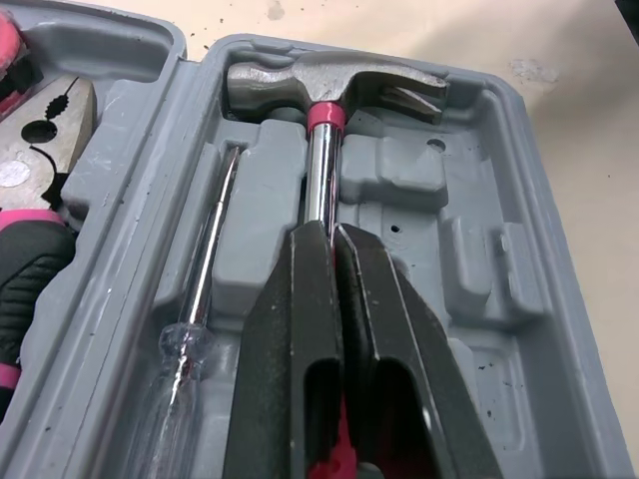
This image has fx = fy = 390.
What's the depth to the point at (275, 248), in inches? approximately 3.9 in
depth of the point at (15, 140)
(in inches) approximately 4.6 in
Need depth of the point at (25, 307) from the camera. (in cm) approximately 8.8 cm
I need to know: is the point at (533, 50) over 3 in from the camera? yes
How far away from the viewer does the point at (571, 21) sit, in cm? approximately 19.5 cm
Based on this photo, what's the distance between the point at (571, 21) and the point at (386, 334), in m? approximately 0.216 m
